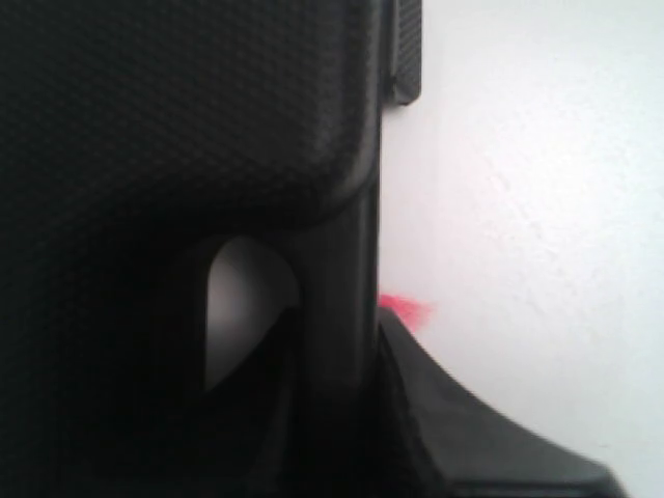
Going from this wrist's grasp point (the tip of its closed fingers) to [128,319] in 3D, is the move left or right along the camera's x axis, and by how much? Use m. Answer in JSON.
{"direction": "left", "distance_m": 0.034}

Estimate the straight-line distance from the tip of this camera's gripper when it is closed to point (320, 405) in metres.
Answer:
0.047

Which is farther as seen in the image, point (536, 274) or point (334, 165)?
point (536, 274)

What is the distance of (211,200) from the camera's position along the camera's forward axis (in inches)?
2.95

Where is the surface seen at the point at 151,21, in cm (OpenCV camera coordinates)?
(-2.5, -2.9, 7.4)

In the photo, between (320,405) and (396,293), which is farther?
(396,293)

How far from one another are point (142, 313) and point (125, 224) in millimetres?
17

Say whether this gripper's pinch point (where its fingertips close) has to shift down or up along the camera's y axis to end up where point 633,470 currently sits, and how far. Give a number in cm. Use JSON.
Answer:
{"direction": "down", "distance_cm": 2.3}

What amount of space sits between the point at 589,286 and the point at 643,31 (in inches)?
2.36

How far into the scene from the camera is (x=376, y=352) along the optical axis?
0.092 meters

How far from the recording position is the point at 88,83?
0.242ft

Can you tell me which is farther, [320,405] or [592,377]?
[592,377]

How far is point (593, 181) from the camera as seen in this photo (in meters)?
0.120

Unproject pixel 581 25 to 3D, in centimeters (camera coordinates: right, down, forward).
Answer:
(5.8, -4.7, 11.9)

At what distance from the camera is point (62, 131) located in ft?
0.242

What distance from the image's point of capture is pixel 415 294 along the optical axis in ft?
0.404

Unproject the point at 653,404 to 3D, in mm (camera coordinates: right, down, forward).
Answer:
(75, 41, 120)

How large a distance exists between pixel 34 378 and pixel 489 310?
93 mm

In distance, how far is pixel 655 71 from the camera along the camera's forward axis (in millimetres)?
118

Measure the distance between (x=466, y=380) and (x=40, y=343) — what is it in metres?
0.090

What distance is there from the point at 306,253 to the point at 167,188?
0.082ft

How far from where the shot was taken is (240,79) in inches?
2.89

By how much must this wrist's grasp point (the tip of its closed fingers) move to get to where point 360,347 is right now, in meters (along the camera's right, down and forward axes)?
(0.004, -0.013, -0.032)

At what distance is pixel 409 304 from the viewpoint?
123 mm

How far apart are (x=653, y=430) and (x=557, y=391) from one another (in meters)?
0.023
